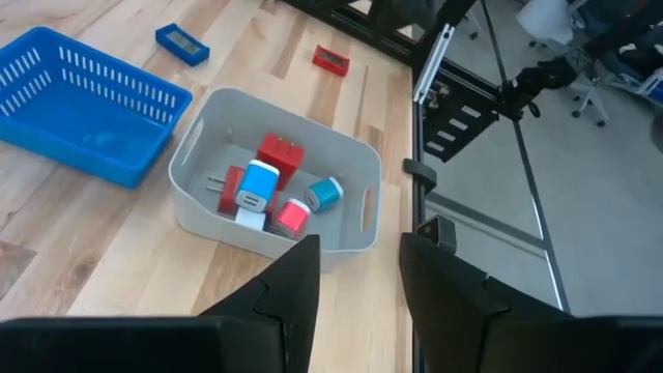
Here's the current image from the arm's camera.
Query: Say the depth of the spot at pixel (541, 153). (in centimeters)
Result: About 265 cm
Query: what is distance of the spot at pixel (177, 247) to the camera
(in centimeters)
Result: About 32 cm
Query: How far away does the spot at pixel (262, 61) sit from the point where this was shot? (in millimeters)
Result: About 520 mm
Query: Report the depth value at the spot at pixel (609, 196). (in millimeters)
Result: About 2725 mm
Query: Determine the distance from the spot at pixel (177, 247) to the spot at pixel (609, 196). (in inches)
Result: About 134 in
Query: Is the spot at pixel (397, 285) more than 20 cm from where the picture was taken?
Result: Yes
